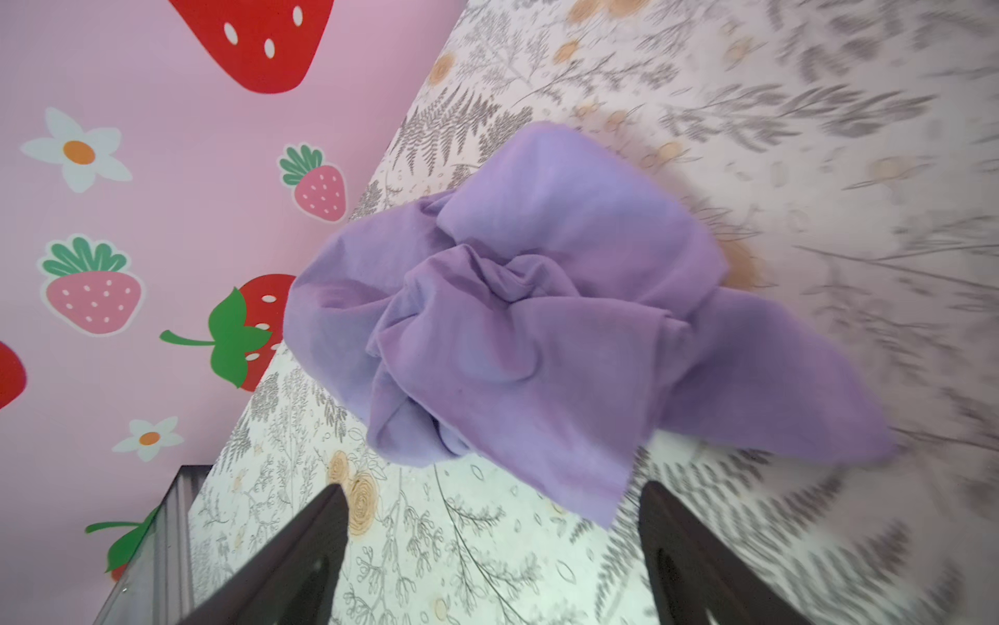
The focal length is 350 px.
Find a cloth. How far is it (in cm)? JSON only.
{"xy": [518, 320], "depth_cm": 17.9}
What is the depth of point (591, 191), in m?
0.169
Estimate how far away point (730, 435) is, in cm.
14.3
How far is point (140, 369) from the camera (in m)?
0.405
